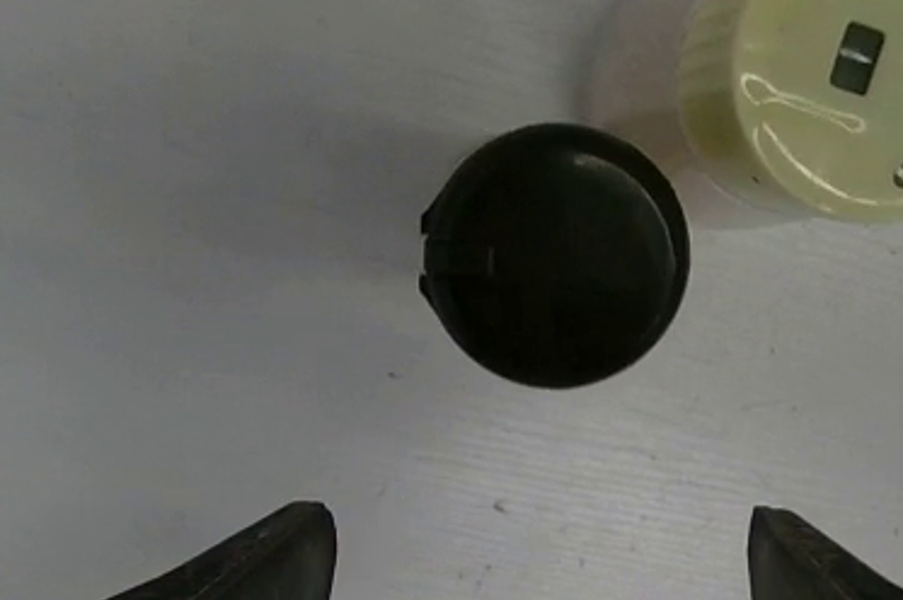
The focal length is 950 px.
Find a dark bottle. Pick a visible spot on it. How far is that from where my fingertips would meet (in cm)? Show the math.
Where the fingertips would meet: at (535, 527), depth ≈ 14.9 cm
Dark bottle: at (553, 286), depth ≈ 14.6 cm
Ahead = object depth - fingertip depth = 14.6 - 14.9 = -0.3 cm
Right of the fingertips ≈ 0.3 cm
Down from the fingertips ≈ -3.7 cm
Total distance = √(ahead² + right² + down²) = √((-0.3)² + 0.3² + (-3.7)²) = 3.7 cm
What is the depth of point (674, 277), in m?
0.148
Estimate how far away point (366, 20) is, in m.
0.229
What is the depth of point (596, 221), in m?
0.144
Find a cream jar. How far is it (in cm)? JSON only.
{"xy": [855, 59], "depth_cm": 14.0}
